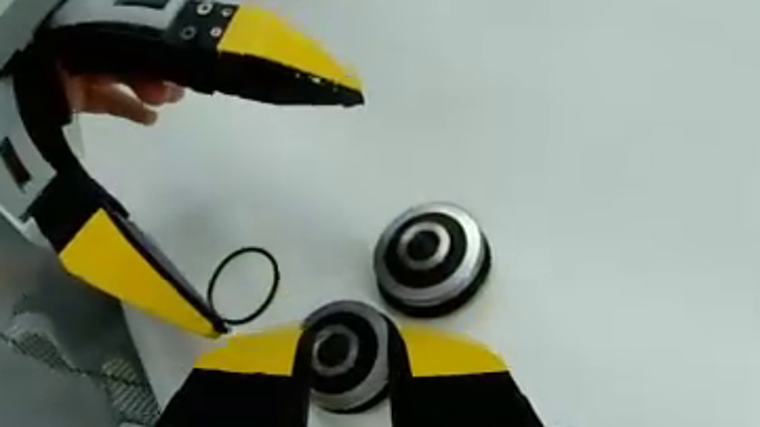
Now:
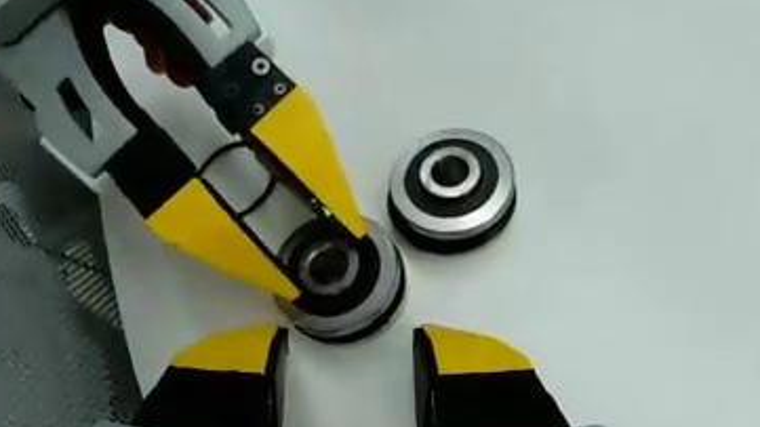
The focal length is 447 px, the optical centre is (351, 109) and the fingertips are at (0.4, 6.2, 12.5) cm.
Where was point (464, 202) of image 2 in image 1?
[441, 270]
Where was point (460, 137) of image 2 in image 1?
[428, 211]
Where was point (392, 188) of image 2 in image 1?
[378, 271]
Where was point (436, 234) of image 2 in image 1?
[422, 302]
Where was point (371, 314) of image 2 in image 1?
[374, 387]
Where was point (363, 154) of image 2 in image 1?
[350, 247]
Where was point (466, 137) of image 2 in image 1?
[433, 210]
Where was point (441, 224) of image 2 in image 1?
[424, 293]
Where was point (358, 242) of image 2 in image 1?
[355, 324]
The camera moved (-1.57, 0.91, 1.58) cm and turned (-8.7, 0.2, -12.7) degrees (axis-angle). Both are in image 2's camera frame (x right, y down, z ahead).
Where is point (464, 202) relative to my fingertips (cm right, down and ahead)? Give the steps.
Match in image 1: (441, 270)
Lens distortion: small
Without the rotation = (441, 270) rotated by (8.7, -0.2, 12.7) degrees = (407, 212)
Disparity in x = 407 − 464 = -57 px
Pixels from centre = 407 − 351 = 56 px
Depth = (focal length × move right − pixels from centre × move ahead) / disparity = (447 × (-1.57) − 56 × 1.58) / (-57) = (-701.79 − 88.48) / (-57) = -790.27 / (-57) = 13.9 cm
Right of the camera ≈ 3.7 cm
Down from the camera ≈ 3.0 cm
From the fingertips = (right, down, depth) − fingertips = (3.7, 3.0, 13.9) − (0.4, 6.2, 12.5) = (3.3, -3.2, 1.4) cm
If I closed now, would that point be between the fingertips? no
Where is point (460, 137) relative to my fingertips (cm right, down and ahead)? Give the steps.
Match in image 1: (428, 211)
Lens distortion: small
Without the rotation = (428, 211) rotated by (8.7, -0.2, 12.7) degrees = (408, 156)
Disparity in x = 408 − 460 = -52 px
Pixels from centre = 408 − 351 = 57 px
Depth = (focal length × move right − pixels from centre × move ahead) / disparity = (447 × (-1.57) − 57 × 1.58) / (-52) = (-701.79 − 90.06) / (-52) = -791.85 / (-52) = 15.2 cm
Right of the camera = (x − centre x) × depth / focal length = (460 − 351) × 15.2 / 447 = 3.7 cm
Down from the camera = (y − centre y) × depth / focal length = (137 − 109) × 15.2 / 447 = 1.0 cm
From the fingertips = (right, down, depth) − fingertips = (3.7, 1.0, 15.2) − (0.4, 6.2, 12.5) = (3.3, -5.2, 2.7) cm
If I closed now, would that point be between the fingertips? no
